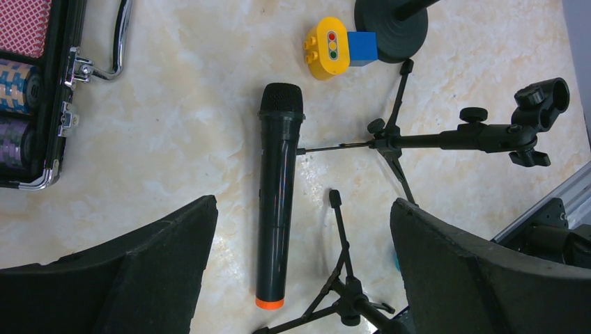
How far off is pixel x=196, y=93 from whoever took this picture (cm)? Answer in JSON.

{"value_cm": 31.2}

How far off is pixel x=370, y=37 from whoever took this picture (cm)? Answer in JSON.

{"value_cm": 35.0}

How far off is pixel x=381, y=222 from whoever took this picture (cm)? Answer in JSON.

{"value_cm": 41.1}

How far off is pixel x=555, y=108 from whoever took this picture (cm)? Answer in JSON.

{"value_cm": 23.2}

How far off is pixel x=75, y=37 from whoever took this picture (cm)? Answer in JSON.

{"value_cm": 24.5}

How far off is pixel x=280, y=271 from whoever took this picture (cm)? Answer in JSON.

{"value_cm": 32.4}

